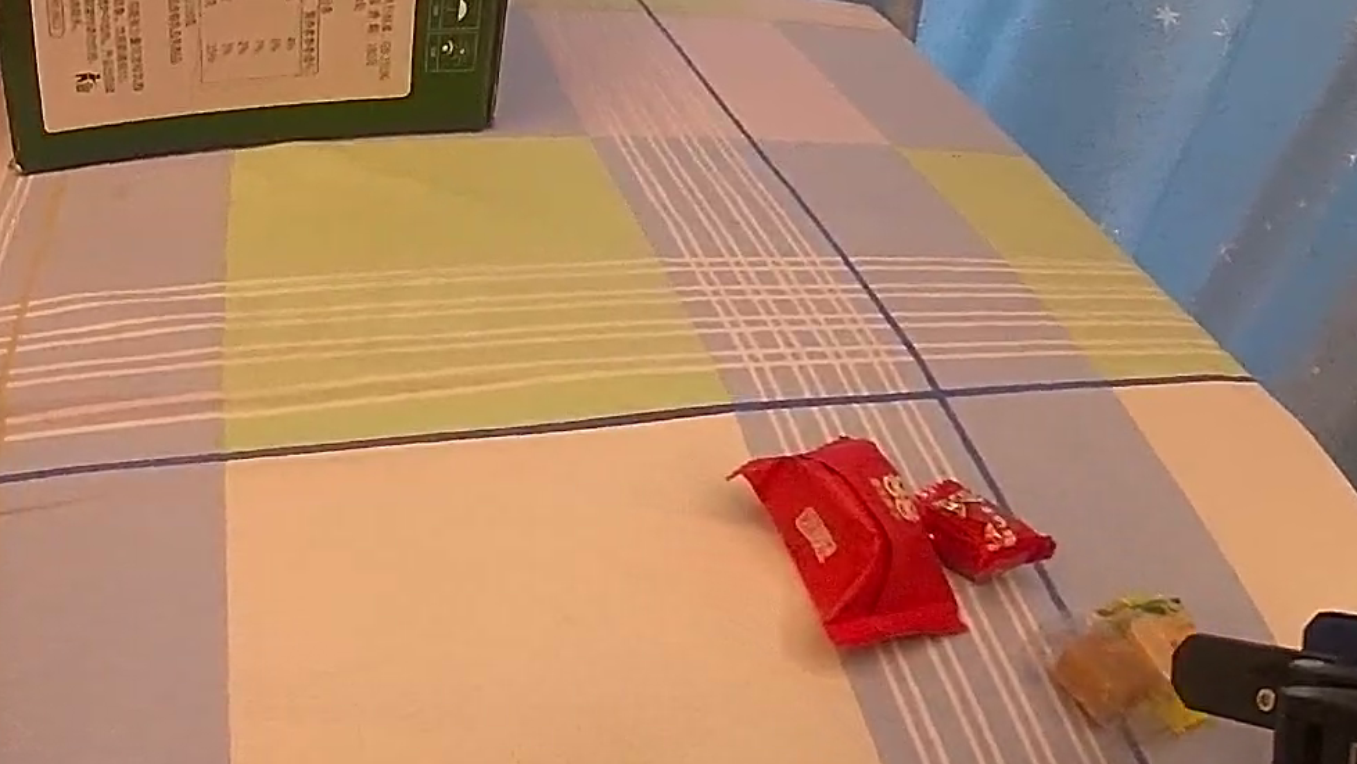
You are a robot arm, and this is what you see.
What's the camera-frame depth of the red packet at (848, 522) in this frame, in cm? approx. 26.0 cm
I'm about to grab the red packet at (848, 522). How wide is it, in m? approx. 0.035 m
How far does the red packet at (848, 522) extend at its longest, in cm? approx. 5.4 cm
